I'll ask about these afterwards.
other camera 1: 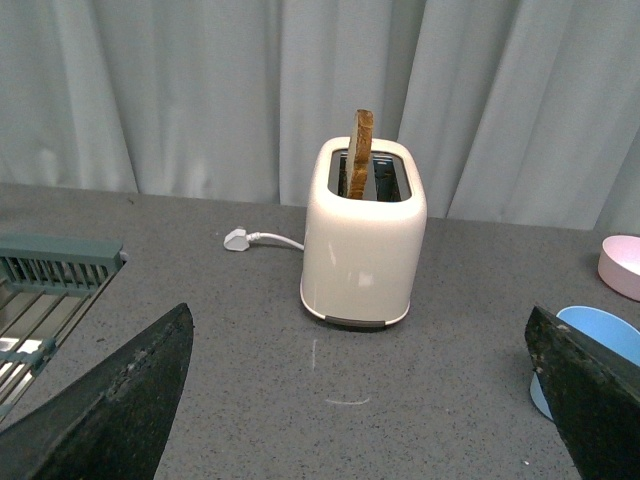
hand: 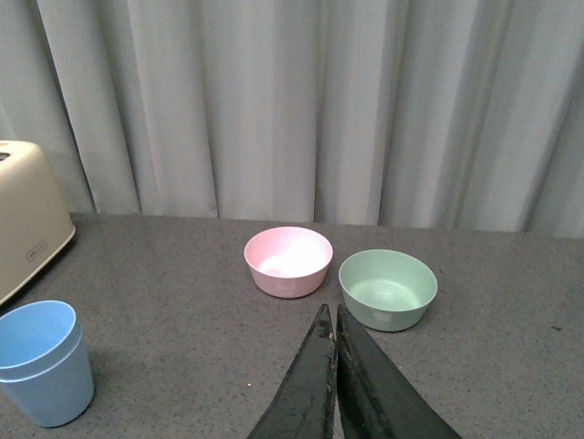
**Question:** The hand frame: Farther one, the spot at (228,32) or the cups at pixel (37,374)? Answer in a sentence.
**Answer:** Between the spot at (228,32) and the cups at pixel (37,374), the one lying at greater depth is the spot at (228,32).

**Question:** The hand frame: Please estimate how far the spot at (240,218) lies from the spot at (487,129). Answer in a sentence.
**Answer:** The spot at (240,218) and the spot at (487,129) are 17.3 in apart.

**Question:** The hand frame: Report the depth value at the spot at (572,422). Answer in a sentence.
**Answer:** The camera sees the spot at (572,422) at a depth of 14.5 in.

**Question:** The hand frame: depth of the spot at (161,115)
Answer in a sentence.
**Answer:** The depth at the spot at (161,115) is 23.6 in.

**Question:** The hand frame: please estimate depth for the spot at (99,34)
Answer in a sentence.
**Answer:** The distance from the camera to the spot at (99,34) is 22.0 in.

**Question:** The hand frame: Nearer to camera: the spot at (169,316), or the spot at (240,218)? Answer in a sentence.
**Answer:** From the camera's viewpoint, the closer of the spot at (169,316) and the spot at (240,218) is the spot at (169,316).

